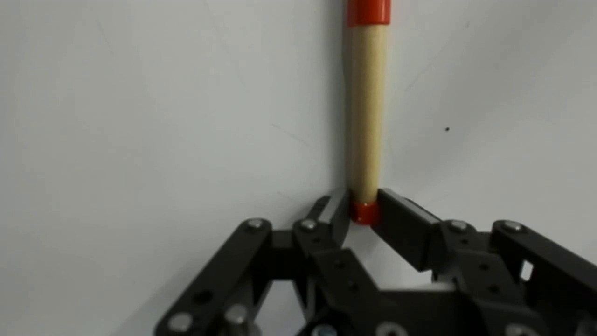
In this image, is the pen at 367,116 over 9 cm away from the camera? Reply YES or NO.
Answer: YES
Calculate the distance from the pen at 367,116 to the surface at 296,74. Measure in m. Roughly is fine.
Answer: about 0.04 m
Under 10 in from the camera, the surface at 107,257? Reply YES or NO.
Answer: YES
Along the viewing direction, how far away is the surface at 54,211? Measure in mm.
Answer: about 168 mm
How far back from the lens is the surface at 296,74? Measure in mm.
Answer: about 149 mm
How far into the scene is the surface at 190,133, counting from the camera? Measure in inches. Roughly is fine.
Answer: about 6 in
